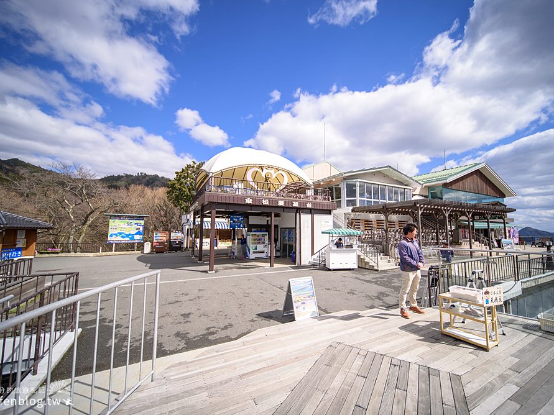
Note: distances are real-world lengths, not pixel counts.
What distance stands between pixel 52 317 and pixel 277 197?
12.5 metres

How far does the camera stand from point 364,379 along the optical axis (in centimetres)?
263

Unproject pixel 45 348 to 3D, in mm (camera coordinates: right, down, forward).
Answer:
(-4029, 2474, 4208)

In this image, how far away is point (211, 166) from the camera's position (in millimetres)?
15155

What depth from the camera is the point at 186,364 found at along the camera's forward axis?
3.11 meters

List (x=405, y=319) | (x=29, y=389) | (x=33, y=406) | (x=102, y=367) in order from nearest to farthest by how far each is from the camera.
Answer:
1. (x=33, y=406)
2. (x=29, y=389)
3. (x=102, y=367)
4. (x=405, y=319)

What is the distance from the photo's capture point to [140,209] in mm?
29805

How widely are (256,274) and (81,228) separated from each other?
20431mm

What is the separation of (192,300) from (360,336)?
218 inches

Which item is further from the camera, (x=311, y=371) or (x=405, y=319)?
(x=405, y=319)

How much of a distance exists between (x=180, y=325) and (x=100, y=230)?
2571cm

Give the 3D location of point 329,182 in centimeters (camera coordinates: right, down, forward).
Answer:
(488, -228, 2150)

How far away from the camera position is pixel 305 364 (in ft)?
9.83

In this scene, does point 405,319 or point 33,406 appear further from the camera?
point 405,319

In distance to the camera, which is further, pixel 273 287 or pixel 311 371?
pixel 273 287

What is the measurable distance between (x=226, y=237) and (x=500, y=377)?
111 feet

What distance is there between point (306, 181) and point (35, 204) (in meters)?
24.6

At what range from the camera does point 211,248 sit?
12.2 m

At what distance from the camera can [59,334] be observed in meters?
4.87

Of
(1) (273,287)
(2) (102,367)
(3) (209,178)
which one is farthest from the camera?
(3) (209,178)

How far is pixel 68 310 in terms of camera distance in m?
5.32

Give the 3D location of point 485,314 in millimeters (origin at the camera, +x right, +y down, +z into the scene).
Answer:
(2869, 1471, 3172)

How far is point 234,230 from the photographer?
21690 millimetres
